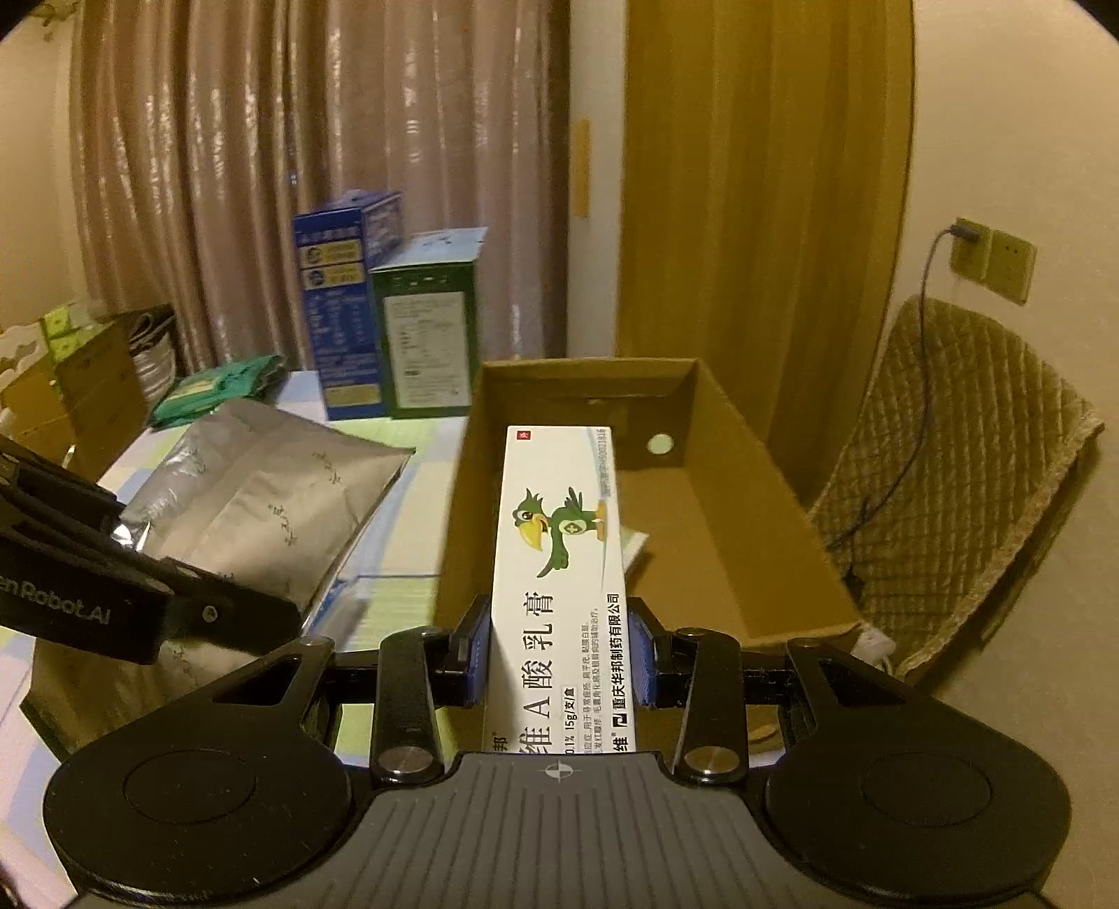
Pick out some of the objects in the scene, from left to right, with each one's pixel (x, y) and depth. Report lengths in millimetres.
- green plastic packet: [194, 396]; 652 mm
- blue box: [337, 245]; 529 mm
- green white box: [425, 294]; 568 mm
- green white box: [559, 676]; 121 mm
- open cardboard box: [731, 548]; 424 mm
- beige curtain: [767, 141]; 619 mm
- brown quilted cushion: [1005, 431]; 480 mm

